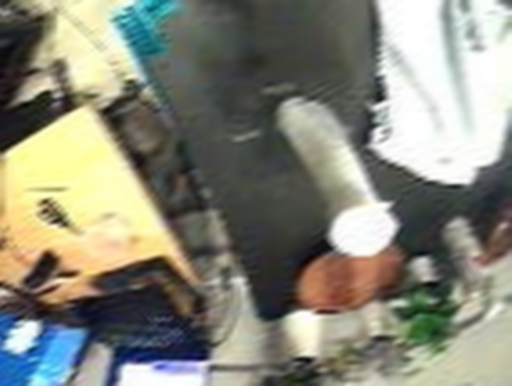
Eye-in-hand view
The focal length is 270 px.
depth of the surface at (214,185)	53.7 cm
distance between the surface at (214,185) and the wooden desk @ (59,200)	39.3 cm
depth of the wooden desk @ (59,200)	54.6 cm
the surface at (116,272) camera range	71.2 cm
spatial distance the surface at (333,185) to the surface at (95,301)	64.3 cm
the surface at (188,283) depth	73.7 cm
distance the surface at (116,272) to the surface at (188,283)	21.6 cm
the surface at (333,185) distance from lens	29.0 cm
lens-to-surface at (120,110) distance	115.4 cm
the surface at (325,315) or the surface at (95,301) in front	the surface at (95,301)
